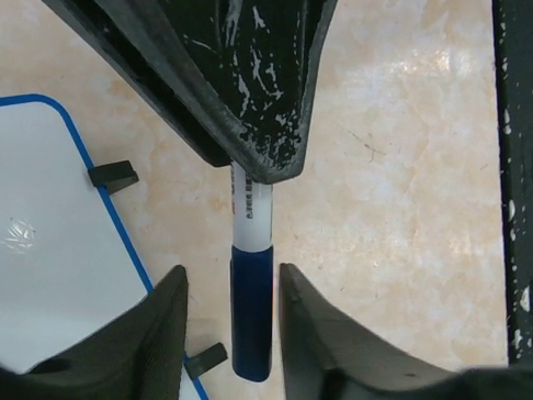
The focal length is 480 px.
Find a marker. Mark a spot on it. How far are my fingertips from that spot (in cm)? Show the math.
Where the fingertips would meet: at (233, 276), depth ≈ 14.9 cm
Marker: at (253, 202), depth ≈ 11.3 cm
Ahead = object depth - fingertip depth = 11.3 - 14.9 = -3.6 cm
Right of the fingertips ≈ 0.5 cm
Down from the fingertips ≈ -2.2 cm
Total distance = sqrt(ahead^2 + right^2 + down^2) = sqrt((-3.6)^2 + 0.5^2 + (-2.2)^2) = 4.2 cm
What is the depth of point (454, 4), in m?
0.347
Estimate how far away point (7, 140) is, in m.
0.297
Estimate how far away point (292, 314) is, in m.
0.106
